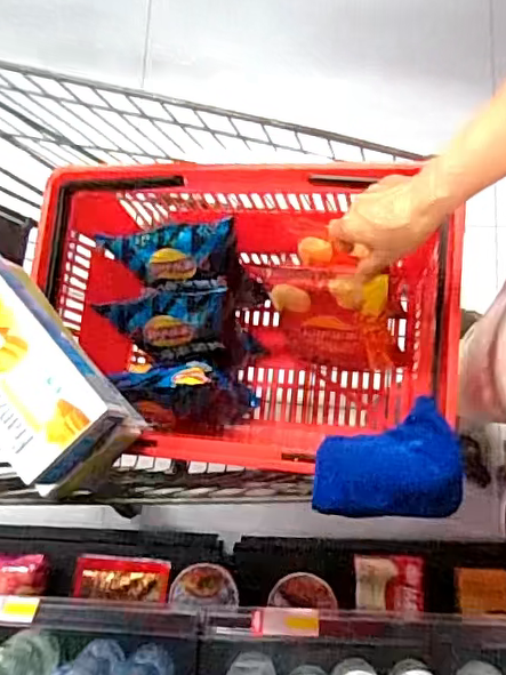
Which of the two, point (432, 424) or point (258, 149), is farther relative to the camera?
point (258, 149)

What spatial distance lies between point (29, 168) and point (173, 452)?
467 mm

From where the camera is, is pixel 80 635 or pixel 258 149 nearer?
pixel 258 149

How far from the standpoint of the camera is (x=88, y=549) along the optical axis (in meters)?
1.262

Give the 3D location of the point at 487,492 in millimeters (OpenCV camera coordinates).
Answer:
(468, 308, 1274)

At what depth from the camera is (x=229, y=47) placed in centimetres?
151.2

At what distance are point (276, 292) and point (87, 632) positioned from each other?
541mm

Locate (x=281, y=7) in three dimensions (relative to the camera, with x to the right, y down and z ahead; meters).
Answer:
(0.074, -0.784, 1.560)

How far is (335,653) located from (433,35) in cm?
138.2

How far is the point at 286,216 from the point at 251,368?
0.876 ft

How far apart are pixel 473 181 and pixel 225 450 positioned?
36.1cm

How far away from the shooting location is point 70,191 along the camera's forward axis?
793 millimetres

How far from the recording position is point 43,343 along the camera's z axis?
0.585 metres

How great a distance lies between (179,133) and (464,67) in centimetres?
109.2

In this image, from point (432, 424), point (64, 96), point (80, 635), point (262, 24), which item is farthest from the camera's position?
point (262, 24)

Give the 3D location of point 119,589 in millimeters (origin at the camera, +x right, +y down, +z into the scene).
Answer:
(-241, 465, 1223)

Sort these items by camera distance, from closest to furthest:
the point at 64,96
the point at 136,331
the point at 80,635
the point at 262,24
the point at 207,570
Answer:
1. the point at 64,96
2. the point at 136,331
3. the point at 80,635
4. the point at 207,570
5. the point at 262,24

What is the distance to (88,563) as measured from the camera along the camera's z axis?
1243 millimetres

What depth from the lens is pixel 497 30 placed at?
156.8 cm

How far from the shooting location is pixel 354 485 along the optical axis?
2.097 feet

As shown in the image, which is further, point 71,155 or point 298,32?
point 298,32

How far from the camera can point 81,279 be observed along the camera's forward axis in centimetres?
82.2

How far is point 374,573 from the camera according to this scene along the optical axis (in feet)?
3.808
